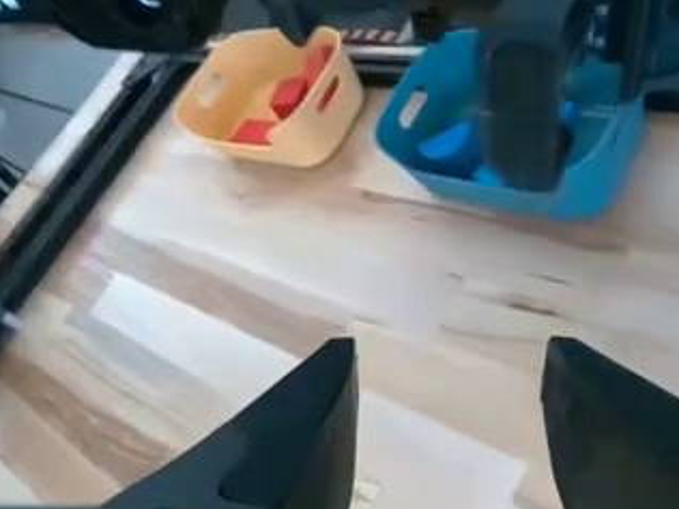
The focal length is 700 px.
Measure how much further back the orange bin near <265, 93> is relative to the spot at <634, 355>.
approximately 30.7 centimeters
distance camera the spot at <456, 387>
approximately 39.0 centimeters
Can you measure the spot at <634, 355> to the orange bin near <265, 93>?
approximately 42.6 centimeters
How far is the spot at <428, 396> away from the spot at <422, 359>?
approximately 2.4 centimeters
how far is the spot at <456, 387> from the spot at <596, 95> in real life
approximately 20.3 centimeters
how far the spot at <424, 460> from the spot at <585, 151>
approximately 21.1 centimeters
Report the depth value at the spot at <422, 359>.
approximately 41.2 centimeters
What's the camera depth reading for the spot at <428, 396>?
approximately 39.6 centimeters
